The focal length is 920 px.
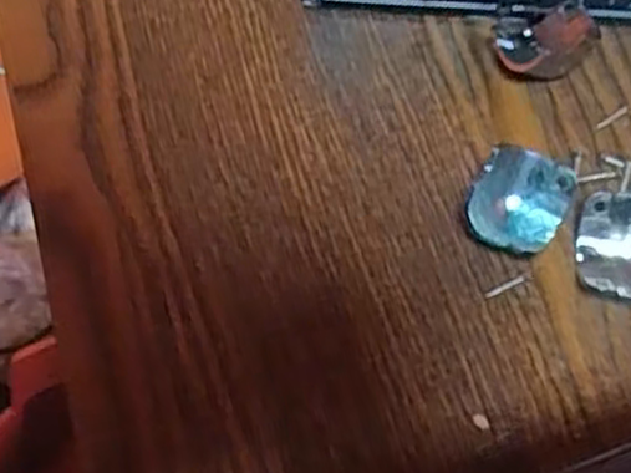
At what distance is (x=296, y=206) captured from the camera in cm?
30.6

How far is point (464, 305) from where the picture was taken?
0.935 feet

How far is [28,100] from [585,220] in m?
0.20

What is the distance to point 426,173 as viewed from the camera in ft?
1.01

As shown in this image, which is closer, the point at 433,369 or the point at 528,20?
the point at 433,369

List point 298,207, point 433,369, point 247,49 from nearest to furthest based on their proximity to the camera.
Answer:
point 433,369
point 298,207
point 247,49

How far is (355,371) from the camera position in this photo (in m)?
0.28

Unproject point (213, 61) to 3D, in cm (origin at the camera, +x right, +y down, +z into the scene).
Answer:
(-3.6, -6.3, 33.6)

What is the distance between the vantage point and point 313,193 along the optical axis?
307 millimetres

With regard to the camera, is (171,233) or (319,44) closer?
(171,233)

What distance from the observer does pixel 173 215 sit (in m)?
0.31

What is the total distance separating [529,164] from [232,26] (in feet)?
0.41

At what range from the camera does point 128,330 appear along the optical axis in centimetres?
30.7

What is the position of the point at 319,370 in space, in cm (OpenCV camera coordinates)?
(0.1, 4.0, 27.8)

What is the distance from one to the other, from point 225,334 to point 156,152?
70mm

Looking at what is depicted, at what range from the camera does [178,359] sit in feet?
0.96

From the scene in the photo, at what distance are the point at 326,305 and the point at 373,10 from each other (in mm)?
118

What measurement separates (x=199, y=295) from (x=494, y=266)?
3.71 inches

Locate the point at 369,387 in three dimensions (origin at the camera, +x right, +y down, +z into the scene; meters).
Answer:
(0.016, 0.045, 0.274)

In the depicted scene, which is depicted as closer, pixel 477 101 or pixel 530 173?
pixel 530 173

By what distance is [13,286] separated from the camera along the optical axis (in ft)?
2.67

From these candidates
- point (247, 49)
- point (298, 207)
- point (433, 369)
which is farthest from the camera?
point (247, 49)
